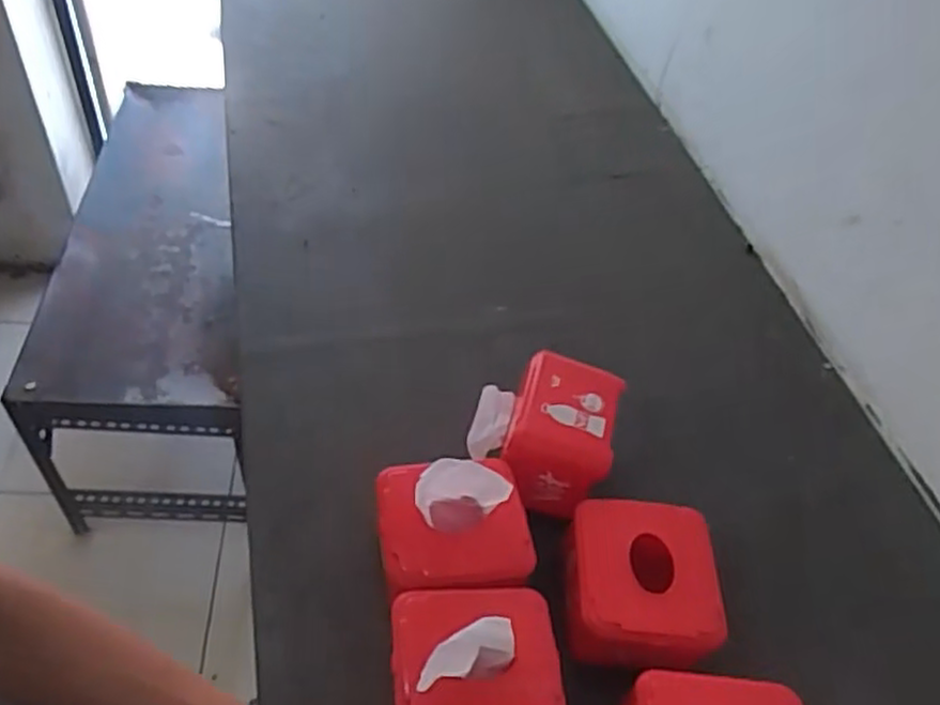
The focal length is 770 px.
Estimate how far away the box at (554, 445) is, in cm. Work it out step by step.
Edge pixels: (582, 362), (540, 513)
Actual size ≈ 15.3 cm
Apparent size = √((582 - 540)² + (513 - 362)²) = 157 px
Distance = focal length · actual size / apparent size = 770 · 15.3 / 157 = 75.0 cm
